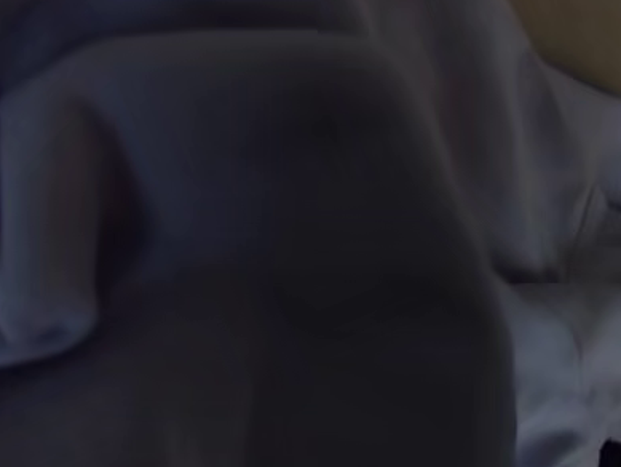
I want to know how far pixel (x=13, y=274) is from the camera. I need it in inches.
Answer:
2.7
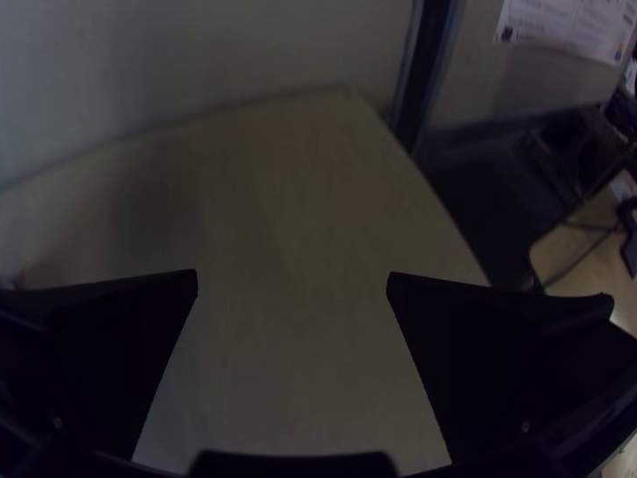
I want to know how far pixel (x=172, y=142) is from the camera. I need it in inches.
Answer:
14.8
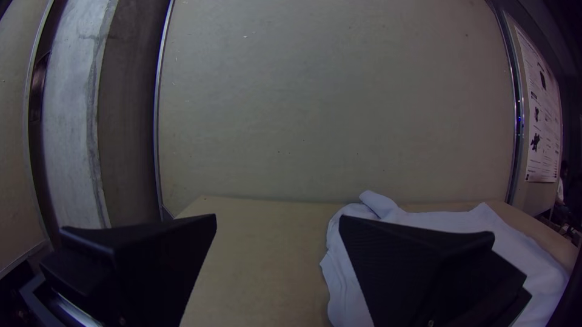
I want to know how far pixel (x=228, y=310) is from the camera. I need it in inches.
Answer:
8.1
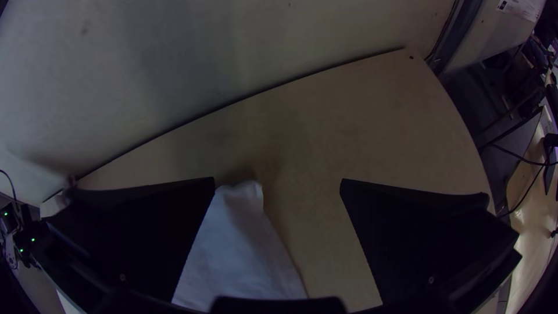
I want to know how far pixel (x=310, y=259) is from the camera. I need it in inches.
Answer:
6.8
